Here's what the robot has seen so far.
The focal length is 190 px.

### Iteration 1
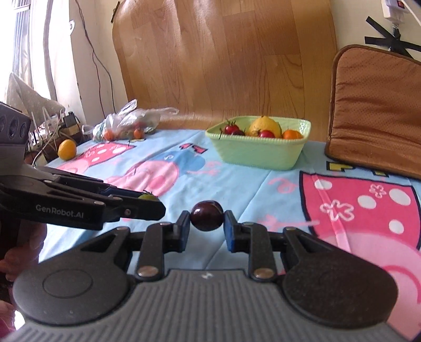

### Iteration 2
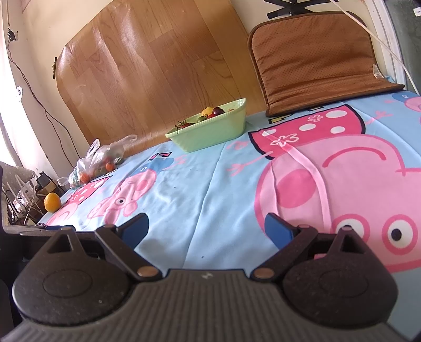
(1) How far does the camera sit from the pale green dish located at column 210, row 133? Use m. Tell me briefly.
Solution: Looks like 0.364 meters.
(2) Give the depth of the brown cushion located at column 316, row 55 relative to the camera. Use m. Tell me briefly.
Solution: Roughly 0.390 meters from the viewpoint.
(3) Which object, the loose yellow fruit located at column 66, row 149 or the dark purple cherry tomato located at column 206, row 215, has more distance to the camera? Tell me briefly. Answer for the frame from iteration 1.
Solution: The farther one is the loose yellow fruit.
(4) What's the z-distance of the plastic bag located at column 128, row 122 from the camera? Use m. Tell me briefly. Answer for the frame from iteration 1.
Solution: Its depth is about 0.551 meters.
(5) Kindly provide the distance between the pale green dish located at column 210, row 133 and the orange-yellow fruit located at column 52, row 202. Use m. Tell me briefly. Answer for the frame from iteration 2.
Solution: About 0.534 meters apart.
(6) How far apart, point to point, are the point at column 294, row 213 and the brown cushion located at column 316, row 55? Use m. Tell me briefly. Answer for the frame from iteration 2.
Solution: ~0.461 meters
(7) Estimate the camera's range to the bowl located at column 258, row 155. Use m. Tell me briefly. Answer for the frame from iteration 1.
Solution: Looks like 0.288 meters.
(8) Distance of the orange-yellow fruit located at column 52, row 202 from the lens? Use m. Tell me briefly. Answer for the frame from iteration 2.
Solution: About 0.476 meters.
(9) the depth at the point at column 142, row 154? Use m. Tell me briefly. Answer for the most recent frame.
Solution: I'd estimate 0.597 meters.
